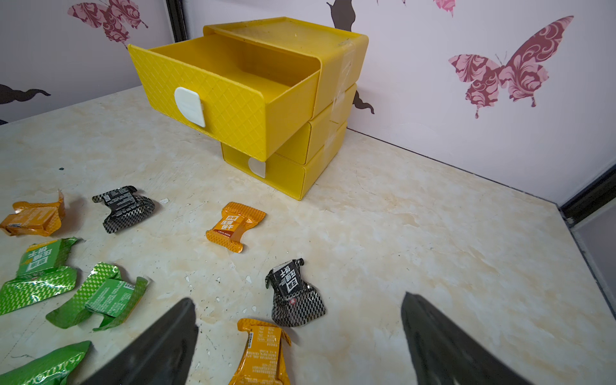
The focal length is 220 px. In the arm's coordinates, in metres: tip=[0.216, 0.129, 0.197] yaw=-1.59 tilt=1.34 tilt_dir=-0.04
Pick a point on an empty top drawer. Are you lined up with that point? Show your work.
Empty top drawer: pixel (293, 100)
Spot straight below the gripper: below the picture
Error right in the picture ≈ -0.012 m
Error up in the picture ≈ 0.186 m
Picture right, in the arm's axes = (cos(yaw), sin(yaw)) = (cos(-1.59), sin(-1.59)) = (-0.019, -1.000)
Picture up, in the arm's axes = (-sin(yaw), cos(yaw)) = (1.000, -0.019)
Move = error right · picture right + error up · picture up = -0.012 · (-0.019, -1.000) + 0.186 · (1.000, -0.019) = (0.186, 0.008) m
Goal = tip + move = (0.216, 0.129) + (0.186, 0.008) = (0.402, 0.137) m
Distance to move = √(0.186² + 0.008²) = 0.186 m
Lined up (within 0.02 m)? 0.186 ≥ 0.02, so no
